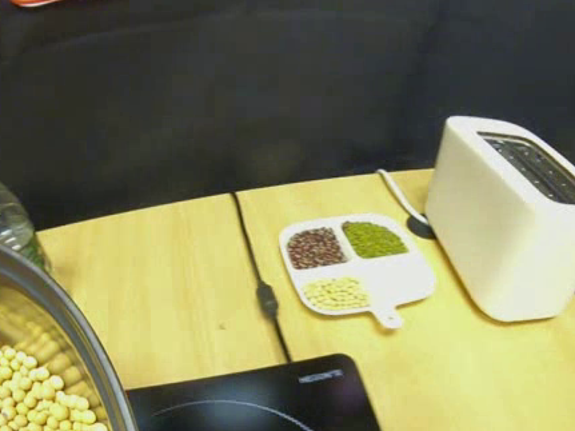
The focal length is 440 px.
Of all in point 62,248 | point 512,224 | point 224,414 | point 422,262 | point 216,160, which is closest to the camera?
point 224,414

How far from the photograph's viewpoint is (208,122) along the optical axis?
1.985 ft

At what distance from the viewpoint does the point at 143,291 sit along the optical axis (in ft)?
1.509

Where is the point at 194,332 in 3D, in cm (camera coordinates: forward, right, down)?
(40.6, -9.3, 13.3)

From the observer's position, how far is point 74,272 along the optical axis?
492 millimetres

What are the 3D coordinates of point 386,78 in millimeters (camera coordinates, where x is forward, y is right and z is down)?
(623, 158, -244)

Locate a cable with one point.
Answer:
(263, 290)

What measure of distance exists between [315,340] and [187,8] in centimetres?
48.0

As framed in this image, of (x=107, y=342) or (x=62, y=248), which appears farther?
(x=62, y=248)

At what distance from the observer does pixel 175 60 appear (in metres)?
0.535

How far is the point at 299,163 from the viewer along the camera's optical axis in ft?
2.240

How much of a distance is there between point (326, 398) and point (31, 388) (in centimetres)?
20.9

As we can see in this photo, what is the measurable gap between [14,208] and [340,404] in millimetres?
361

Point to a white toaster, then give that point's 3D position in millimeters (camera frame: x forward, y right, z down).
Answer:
(520, 212), at (341, 207, -15)

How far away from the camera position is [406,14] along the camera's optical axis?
1.842 ft

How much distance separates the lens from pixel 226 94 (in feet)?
1.920

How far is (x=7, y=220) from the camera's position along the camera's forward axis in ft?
1.154

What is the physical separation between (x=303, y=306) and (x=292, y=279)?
1.39 inches

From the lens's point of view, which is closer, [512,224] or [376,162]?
[512,224]

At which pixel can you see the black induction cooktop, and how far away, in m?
(274,419), 0.273 m
